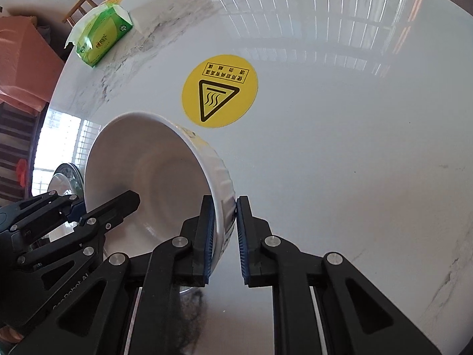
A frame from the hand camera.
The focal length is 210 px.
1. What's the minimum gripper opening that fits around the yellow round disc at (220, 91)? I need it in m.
0.098 m
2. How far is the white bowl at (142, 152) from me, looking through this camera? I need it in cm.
14.8 cm
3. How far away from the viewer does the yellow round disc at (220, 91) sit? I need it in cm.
23.5 cm
